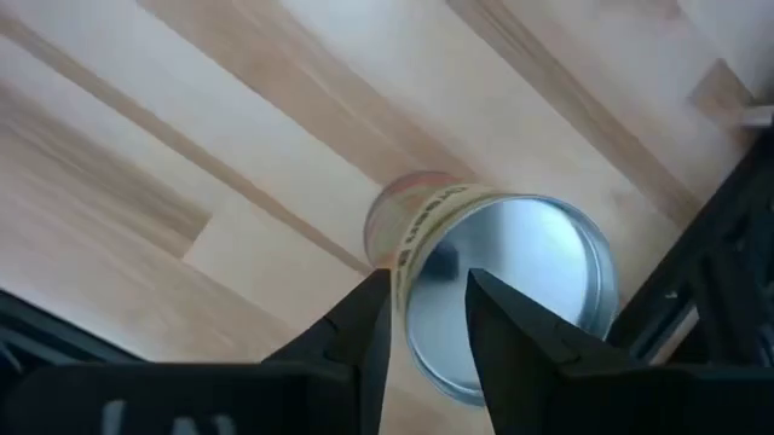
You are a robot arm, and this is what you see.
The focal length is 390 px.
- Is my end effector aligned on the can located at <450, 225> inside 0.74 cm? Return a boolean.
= False
